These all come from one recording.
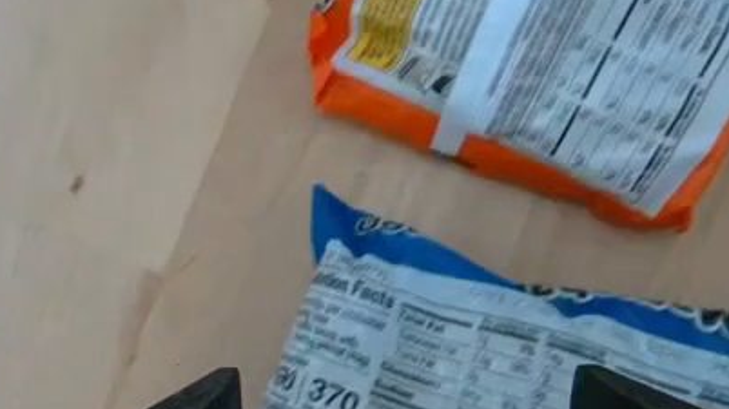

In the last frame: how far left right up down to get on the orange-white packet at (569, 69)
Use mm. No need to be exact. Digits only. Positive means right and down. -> [+41, -58]
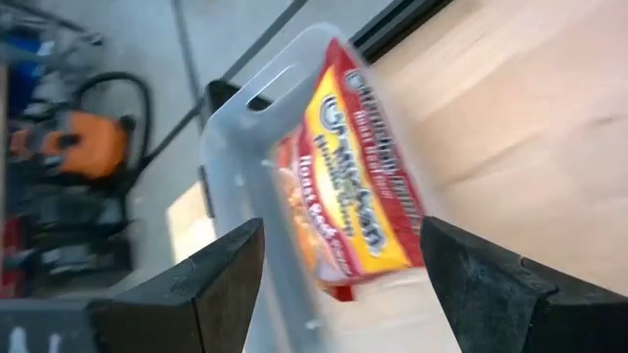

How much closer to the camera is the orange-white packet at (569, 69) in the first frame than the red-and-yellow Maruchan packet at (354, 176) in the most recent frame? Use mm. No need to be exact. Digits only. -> 43
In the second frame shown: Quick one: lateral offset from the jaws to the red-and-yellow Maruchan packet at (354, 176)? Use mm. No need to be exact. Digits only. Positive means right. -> +12
